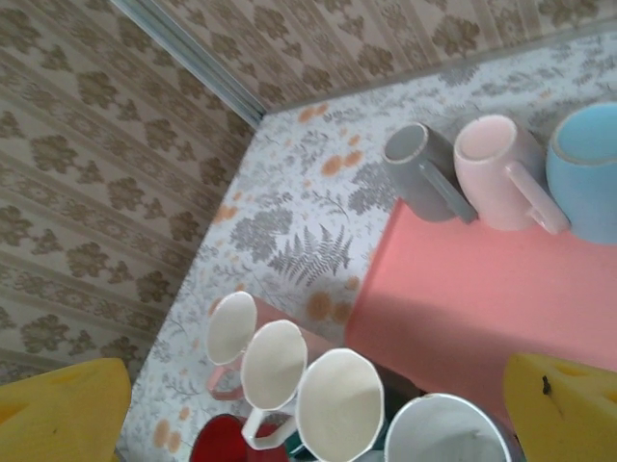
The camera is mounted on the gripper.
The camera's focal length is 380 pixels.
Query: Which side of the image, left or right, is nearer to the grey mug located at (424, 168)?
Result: Right.
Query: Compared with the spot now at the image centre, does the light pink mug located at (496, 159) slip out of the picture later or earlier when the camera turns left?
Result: Earlier.
